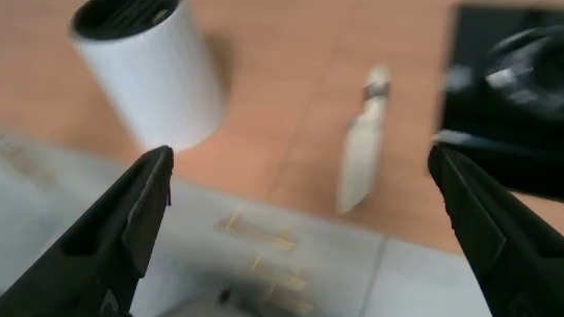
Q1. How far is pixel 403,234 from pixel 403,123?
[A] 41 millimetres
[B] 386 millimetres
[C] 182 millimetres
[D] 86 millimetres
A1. [C]

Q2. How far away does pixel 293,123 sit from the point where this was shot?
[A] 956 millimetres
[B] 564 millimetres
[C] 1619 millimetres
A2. [B]

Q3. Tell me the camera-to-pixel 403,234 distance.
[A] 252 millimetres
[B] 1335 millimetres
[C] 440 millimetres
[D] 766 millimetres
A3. [C]

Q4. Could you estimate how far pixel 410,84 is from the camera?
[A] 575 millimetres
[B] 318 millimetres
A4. [A]

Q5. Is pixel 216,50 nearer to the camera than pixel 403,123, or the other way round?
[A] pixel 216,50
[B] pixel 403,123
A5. [B]

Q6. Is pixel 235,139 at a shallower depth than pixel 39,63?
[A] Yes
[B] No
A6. [A]

